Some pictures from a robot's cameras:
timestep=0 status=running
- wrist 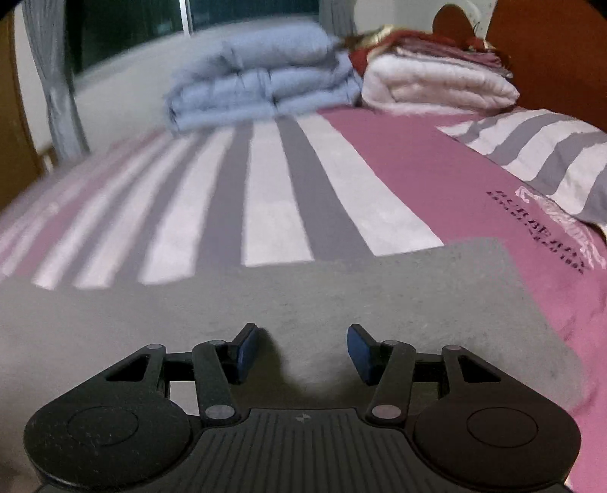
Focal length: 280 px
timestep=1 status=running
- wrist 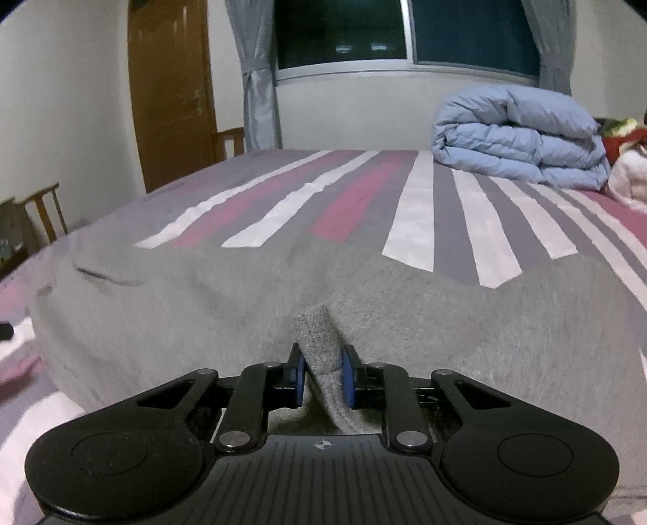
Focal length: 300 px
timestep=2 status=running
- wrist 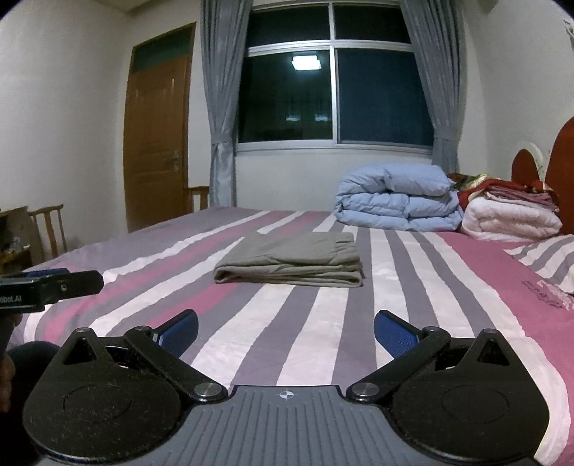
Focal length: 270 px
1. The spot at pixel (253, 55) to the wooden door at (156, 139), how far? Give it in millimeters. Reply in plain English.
Straight-line distance, the spot at pixel (253, 55) to the wooden door at (156, 139): 1223 mm.
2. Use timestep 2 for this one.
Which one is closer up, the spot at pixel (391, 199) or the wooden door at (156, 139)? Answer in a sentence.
Measured from the camera, the closer of the spot at pixel (391, 199) and the wooden door at (156, 139) is the spot at pixel (391, 199).
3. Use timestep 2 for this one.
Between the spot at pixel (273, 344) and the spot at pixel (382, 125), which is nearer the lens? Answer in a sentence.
Between the spot at pixel (382, 125) and the spot at pixel (273, 344), the one closer to the camera is the spot at pixel (273, 344).
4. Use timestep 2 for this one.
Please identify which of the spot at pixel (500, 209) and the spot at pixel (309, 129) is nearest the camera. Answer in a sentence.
The nearer to the camera, of the spot at pixel (500, 209) and the spot at pixel (309, 129), is the spot at pixel (500, 209).
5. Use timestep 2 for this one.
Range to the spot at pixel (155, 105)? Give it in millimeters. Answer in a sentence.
Along the camera's viewing axis, the spot at pixel (155, 105) is 2172 mm out.
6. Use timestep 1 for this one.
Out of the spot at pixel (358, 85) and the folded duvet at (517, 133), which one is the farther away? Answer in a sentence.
Of the two, the spot at pixel (358, 85) and the folded duvet at (517, 133), the farther is the spot at pixel (358, 85).
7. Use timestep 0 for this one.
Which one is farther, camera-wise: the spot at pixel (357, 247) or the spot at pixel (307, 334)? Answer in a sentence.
For the spot at pixel (357, 247) versus the spot at pixel (307, 334), the deeper object is the spot at pixel (357, 247).
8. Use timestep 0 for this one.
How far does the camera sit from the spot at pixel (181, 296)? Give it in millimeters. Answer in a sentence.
In camera coordinates, the spot at pixel (181, 296) has a depth of 212 mm.
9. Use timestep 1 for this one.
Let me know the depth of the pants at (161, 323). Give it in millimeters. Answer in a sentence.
The camera is separated from the pants at (161, 323) by 207 mm.
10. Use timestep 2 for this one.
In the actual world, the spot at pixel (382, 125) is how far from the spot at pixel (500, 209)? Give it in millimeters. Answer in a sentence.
The actual distance between the spot at pixel (382, 125) and the spot at pixel (500, 209) is close to 1323 mm.
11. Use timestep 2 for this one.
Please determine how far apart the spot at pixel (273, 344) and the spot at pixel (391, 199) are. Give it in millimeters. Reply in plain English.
Straight-line distance, the spot at pixel (273, 344) to the spot at pixel (391, 199): 966 mm.
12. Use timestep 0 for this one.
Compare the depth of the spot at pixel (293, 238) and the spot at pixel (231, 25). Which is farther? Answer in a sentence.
When the spot at pixel (293, 238) and the spot at pixel (231, 25) are compared by camera distance, the farther is the spot at pixel (231, 25).
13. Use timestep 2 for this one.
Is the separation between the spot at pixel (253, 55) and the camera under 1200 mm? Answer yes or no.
No
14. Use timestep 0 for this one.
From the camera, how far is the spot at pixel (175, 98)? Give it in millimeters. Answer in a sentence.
From where the picture was taken, the spot at pixel (175, 98) is about 628 mm away.
